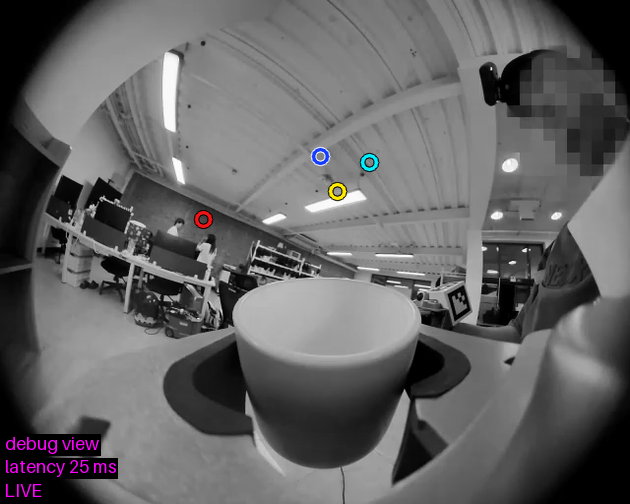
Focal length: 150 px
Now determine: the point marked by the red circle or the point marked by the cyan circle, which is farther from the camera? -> I'd go with the point marked by the red circle.
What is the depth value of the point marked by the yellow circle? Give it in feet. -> Its depth is about 8.7 feet.
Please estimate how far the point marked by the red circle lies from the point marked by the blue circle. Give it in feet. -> That's roughly 13.8 feet.
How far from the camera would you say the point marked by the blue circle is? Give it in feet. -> Close to 6.3 feet.
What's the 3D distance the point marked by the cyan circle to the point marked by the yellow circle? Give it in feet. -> It comes to 3.2 feet.
